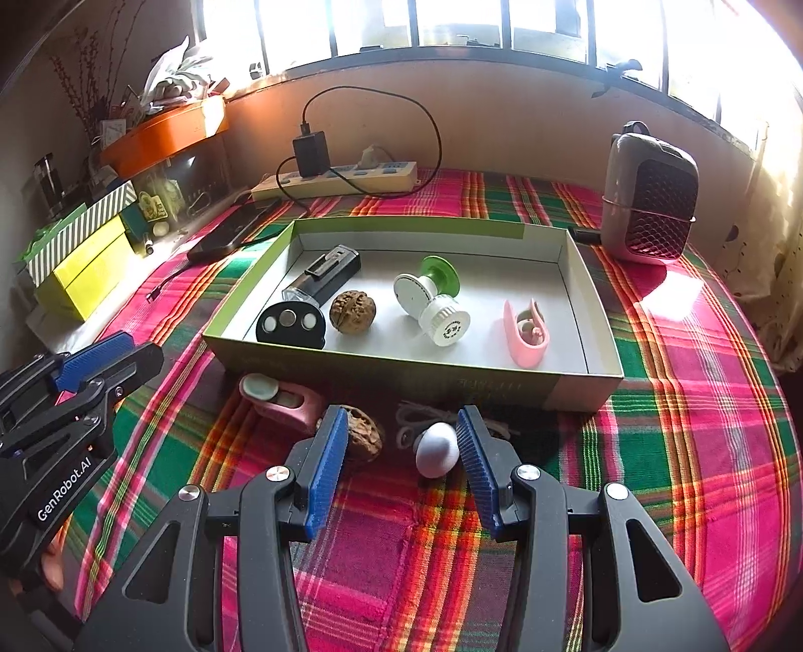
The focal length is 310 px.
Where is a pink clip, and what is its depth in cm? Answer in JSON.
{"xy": [526, 333], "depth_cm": 17.3}
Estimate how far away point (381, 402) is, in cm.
16.2
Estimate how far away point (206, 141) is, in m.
0.400
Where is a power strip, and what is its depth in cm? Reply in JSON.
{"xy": [336, 178], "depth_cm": 38.1}
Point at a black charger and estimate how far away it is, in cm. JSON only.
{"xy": [311, 155], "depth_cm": 38.0}
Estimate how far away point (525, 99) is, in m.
0.333
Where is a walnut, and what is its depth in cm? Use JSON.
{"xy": [352, 311], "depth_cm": 18.7}
